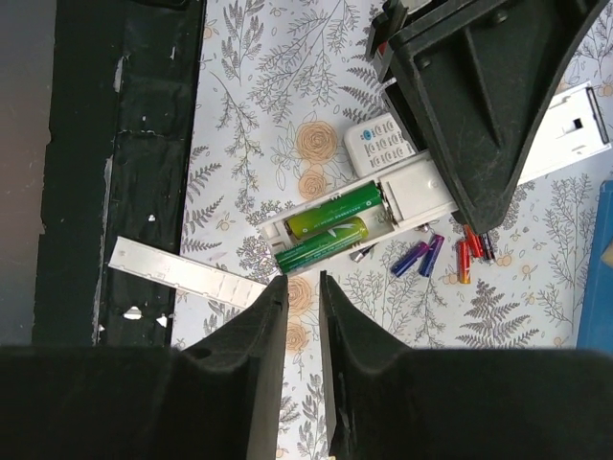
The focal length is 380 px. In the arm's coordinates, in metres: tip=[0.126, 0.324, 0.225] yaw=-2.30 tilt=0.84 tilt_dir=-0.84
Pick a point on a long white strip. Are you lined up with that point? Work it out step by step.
Long white strip: pixel (144, 261)
Spot straight below the gripper: (298, 274)
Error right in the picture ≈ -0.123 m
Error up in the picture ≈ -0.014 m, after correcting for the viewing angle (in raw pixels, the point is above the landing spot)
Picture right, in the arm's axes = (cos(yaw), sin(yaw)) = (cos(-2.30), sin(-2.30)) = (-0.666, -0.746)
Picture up, in the arm's axes = (-sin(yaw), cos(yaw)) = (0.746, -0.666)
Move = error right * picture right + error up * picture up = -0.123 * (-0.666, -0.746) + (-0.014) * (0.746, -0.666) = (0.071, 0.101) m
Goal = tip + move = (0.126, 0.324) + (0.071, 0.101) = (0.197, 0.425) m
Length of the move = sqrt(0.071^2 + 0.101^2) = 0.123 m
Lined up (within 0.02 m)? 0.123 >= 0.02, so no
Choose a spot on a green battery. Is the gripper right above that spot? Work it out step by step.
Green battery: pixel (324, 216)
Spot straight below the gripper: (298, 274)
Error right in the picture ≈ 0.011 m
Error up in the picture ≈ 0.026 m
Picture right, in the arm's axes = (cos(yaw), sin(yaw)) = (cos(-2.30), sin(-2.30)) = (-0.666, -0.746)
Picture up, in the arm's axes = (-sin(yaw), cos(yaw)) = (0.746, -0.666)
Move = error right * picture right + error up * picture up = 0.011 * (-0.666, -0.746) + 0.026 * (0.746, -0.666) = (0.012, -0.026) m
Goal = tip + move = (0.126, 0.324) + (0.012, -0.026) = (0.138, 0.298) m
Length of the move = sqrt(0.012^2 + (-0.026)^2) = 0.029 m
Lined up (within 0.02 m)? 0.029 >= 0.02, so no
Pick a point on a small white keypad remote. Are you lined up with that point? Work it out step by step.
Small white keypad remote: pixel (375, 144)
Spot straight below the gripper: (298, 274)
Error right in the picture ≈ 0.085 m
Error up in the picture ≈ 0.091 m
Picture right, in the arm's axes = (cos(yaw), sin(yaw)) = (cos(-2.30), sin(-2.30)) = (-0.666, -0.746)
Picture up, in the arm's axes = (-sin(yaw), cos(yaw)) = (0.746, -0.666)
Move = error right * picture right + error up * picture up = 0.085 * (-0.666, -0.746) + 0.091 * (0.746, -0.666) = (0.011, -0.124) m
Goal = tip + move = (0.126, 0.324) + (0.011, -0.124) = (0.137, 0.200) m
Length of the move = sqrt(0.011^2 + (-0.124)^2) = 0.124 m
Lined up (within 0.02 m)? 0.124 >= 0.02, so no
